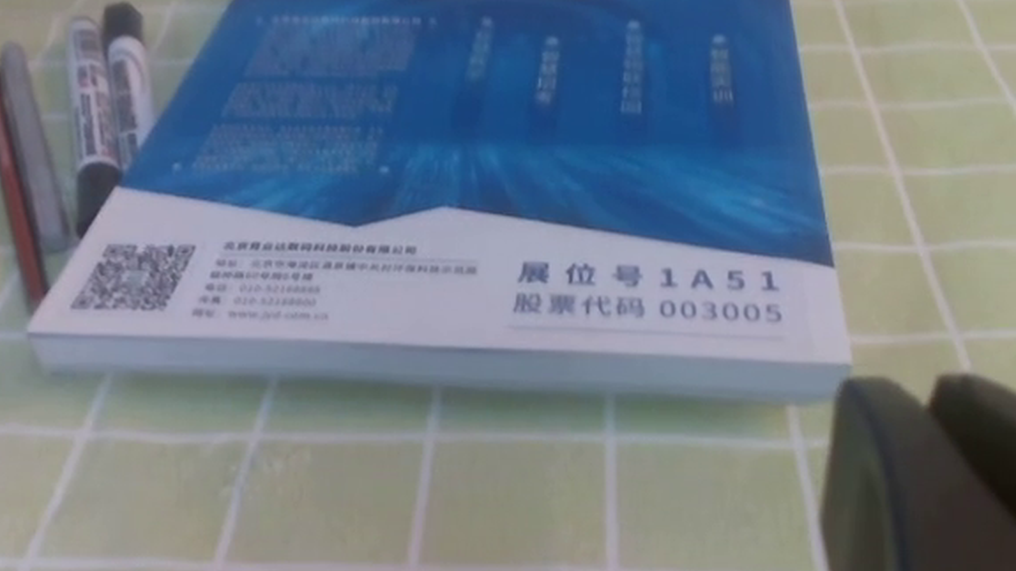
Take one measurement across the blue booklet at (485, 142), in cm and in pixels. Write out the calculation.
True size ≈ 21.0 cm
Endpoints: (147, 142), (811, 142)
Apparent size = 811 - 147 = 664 px
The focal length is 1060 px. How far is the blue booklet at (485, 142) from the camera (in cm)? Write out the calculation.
Distance = focal length × true size / apparent size = 1060 × 21.0 / 664 = 33.5 cm
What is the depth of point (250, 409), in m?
0.297
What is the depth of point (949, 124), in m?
0.384
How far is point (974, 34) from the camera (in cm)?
43.0
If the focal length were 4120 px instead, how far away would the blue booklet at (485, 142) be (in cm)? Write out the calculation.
Distance = focal length × true size / apparent size = 4120 × 21.0 / 664 = 130.3 cm
